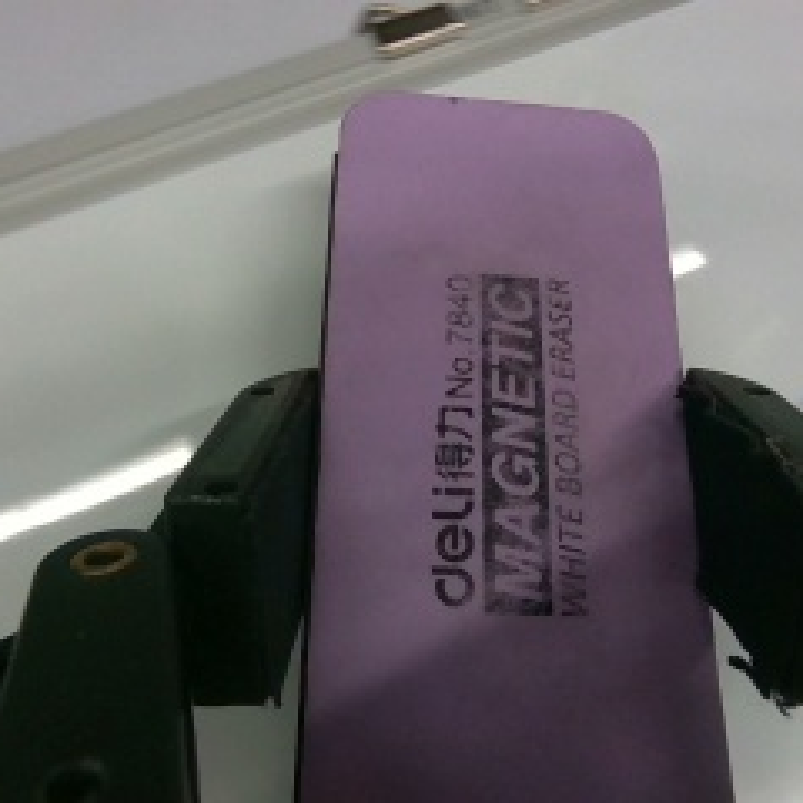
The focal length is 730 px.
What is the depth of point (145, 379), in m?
0.13
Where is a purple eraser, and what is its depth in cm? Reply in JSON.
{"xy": [513, 687], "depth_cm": 7.7}
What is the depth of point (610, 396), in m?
0.09
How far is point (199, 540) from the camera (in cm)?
6.7
